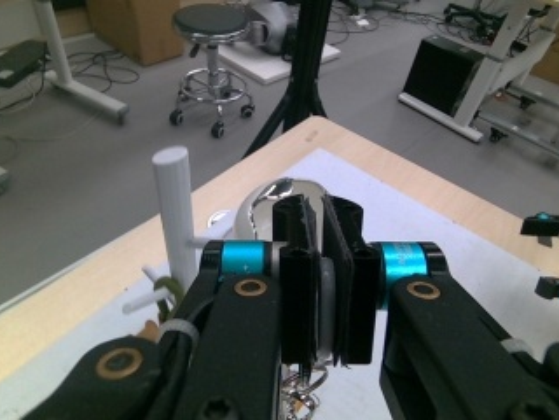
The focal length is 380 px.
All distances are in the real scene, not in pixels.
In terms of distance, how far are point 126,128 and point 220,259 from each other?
177.5cm

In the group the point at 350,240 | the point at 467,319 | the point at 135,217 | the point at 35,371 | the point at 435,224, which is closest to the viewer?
the point at 467,319

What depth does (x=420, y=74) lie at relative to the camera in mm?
2042

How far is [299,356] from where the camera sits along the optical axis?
85 millimetres

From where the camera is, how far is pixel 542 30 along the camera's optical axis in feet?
7.027

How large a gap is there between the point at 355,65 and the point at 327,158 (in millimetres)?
1992

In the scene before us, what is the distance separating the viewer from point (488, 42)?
3005 mm

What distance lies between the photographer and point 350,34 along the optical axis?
2.782 metres

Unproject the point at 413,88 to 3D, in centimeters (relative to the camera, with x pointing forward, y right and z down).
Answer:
(211.3, 74.7, -67.8)

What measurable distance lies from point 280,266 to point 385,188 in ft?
1.841

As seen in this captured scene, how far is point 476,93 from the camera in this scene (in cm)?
186.2

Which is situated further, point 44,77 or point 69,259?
point 44,77

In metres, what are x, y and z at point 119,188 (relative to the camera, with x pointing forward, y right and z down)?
(1.431, -0.604, -0.083)

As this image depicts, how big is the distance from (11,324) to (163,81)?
5.956ft

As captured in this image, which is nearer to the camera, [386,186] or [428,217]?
[428,217]

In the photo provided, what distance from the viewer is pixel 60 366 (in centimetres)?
36.8

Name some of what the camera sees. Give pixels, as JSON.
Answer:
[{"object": "metal key ring", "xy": [304, 387]}]

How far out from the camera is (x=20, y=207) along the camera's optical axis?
4.298ft
